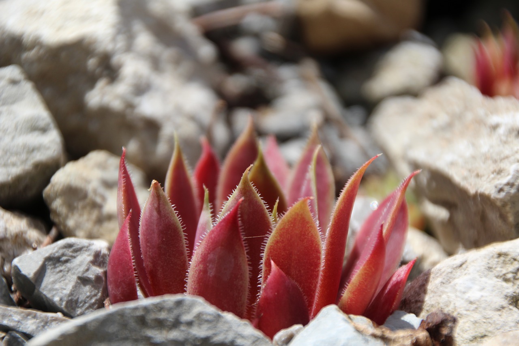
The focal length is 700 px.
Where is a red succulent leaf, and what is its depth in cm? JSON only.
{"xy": [337, 242], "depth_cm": 12.6}
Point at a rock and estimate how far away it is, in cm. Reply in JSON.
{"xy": [90, 196], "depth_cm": 16.1}
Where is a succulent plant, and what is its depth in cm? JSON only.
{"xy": [259, 237], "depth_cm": 13.0}
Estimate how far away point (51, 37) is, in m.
0.178
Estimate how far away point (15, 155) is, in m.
0.151
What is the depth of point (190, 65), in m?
0.217
